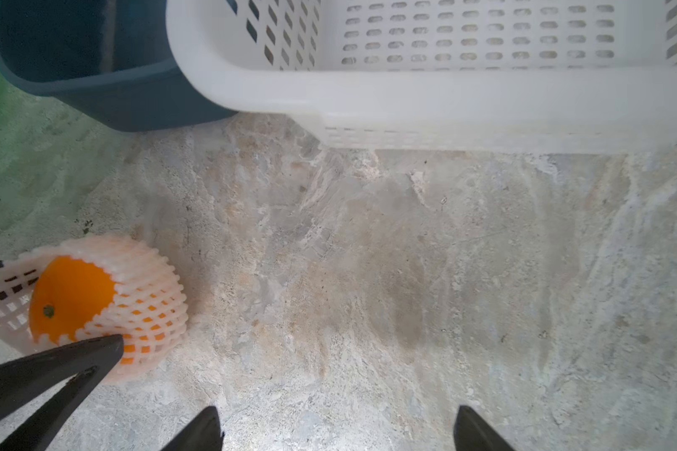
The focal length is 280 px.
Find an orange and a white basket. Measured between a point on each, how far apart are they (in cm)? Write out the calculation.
Orange: at (73, 293), depth ≈ 16.0 cm
White basket: at (459, 99), depth ≈ 8.5 cm
Offset in the image plane ≈ 19.5 cm
Depth offset = 16.0 - 8.5 = 7.5 cm
Total distance = √(offset in the image plane² + depth offset²) = √(19.5² + 7.5²) = 20.9 cm
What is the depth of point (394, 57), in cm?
19.8
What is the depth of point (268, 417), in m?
0.188
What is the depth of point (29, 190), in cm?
24.2
